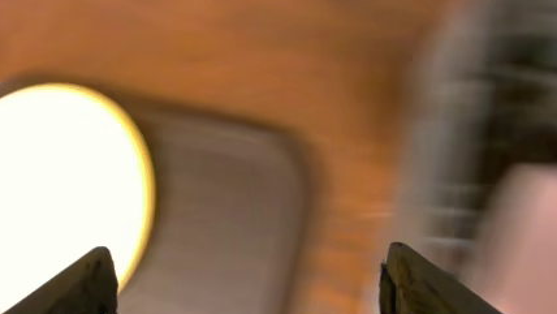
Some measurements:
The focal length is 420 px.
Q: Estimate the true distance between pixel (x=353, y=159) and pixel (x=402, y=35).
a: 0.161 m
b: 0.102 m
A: b
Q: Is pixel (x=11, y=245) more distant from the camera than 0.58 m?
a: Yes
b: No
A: b
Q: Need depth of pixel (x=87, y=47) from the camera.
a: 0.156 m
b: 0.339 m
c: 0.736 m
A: b
